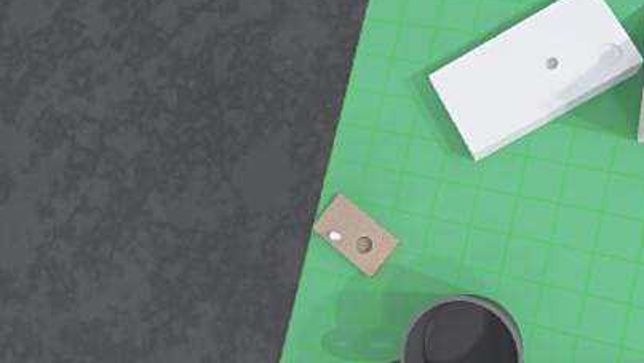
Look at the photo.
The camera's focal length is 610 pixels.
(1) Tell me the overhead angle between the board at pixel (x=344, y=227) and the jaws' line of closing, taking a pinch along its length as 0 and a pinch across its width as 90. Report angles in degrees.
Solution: 42
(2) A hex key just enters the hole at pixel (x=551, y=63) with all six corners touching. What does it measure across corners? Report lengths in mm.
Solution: 10
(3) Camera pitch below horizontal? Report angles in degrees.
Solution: 69
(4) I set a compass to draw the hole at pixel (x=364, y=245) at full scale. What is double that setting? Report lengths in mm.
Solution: 14
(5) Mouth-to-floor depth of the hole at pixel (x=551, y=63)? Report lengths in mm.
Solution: 10
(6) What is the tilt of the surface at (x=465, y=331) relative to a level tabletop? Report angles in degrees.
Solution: 0
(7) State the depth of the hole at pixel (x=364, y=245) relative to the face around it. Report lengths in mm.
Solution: 7
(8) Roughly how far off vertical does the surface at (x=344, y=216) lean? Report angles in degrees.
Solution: 90
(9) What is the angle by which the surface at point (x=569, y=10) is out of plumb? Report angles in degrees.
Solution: 90
